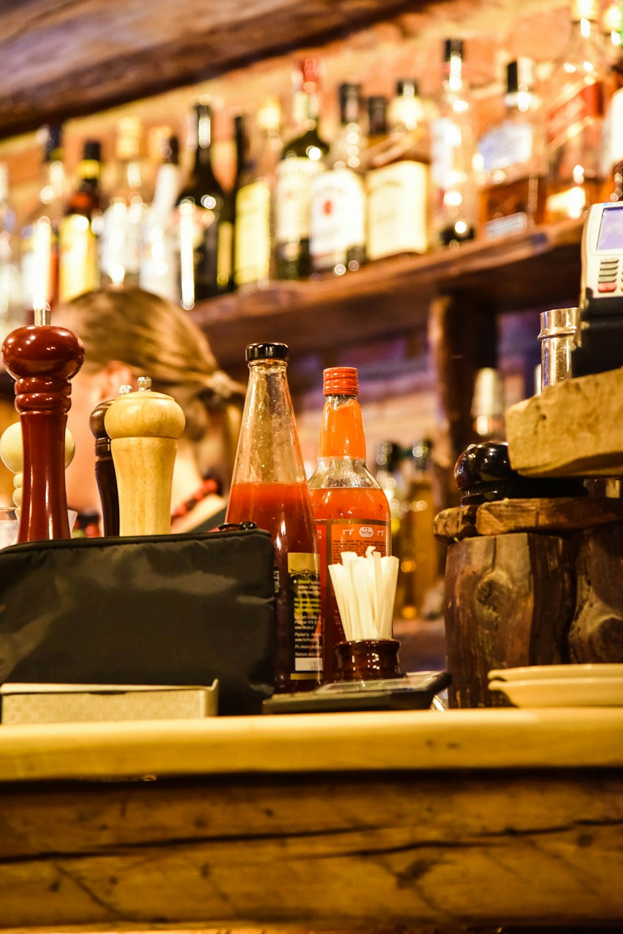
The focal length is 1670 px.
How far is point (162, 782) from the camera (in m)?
1.114
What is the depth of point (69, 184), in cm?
329.1
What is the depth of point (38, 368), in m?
1.293
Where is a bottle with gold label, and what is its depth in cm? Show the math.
Pixel: (299, 179)
Edge pixels: (288, 279), (313, 58)
Size in pixels = √((313 − 288)² + (279 − 58)²) = 222 px
Physical size ≈ 34.8 cm
Distance = focal length × physical size ÷ size in pixels = 1670 × 34.8 ÷ 222 = 261.8 cm
